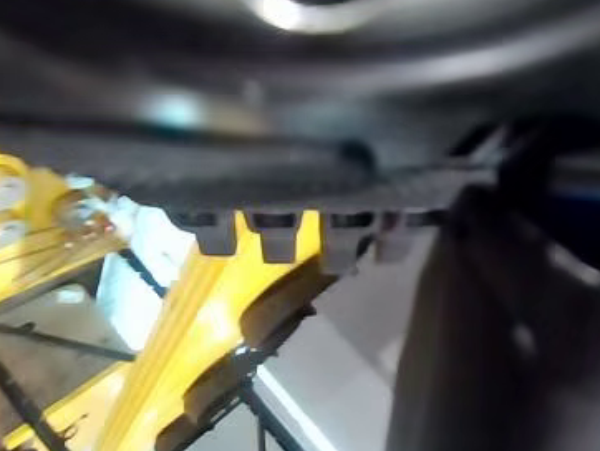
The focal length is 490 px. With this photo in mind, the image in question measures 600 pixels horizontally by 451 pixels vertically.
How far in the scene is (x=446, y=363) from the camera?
0.053 meters

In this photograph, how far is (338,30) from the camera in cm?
5.2

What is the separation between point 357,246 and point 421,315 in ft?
0.193

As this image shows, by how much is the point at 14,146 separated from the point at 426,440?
5.8 cm

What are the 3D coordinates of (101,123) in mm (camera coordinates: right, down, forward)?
(-21, -10, 55)

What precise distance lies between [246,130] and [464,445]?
41mm

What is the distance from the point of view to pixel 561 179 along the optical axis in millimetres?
50

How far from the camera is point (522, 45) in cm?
5.1

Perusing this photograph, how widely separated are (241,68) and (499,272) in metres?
0.033

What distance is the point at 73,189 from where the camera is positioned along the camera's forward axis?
122.0 centimetres

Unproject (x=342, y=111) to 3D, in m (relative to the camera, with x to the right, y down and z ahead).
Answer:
(0.004, -0.011, 0.053)

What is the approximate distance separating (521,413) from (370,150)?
0.032 m

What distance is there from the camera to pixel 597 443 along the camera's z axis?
4.4 centimetres

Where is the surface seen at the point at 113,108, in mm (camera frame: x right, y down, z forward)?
(-19, -12, 54)

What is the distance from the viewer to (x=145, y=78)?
0.053 meters

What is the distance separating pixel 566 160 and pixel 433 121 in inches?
0.54

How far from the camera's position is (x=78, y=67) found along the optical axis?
0.177 feet

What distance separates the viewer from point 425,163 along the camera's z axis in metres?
0.058
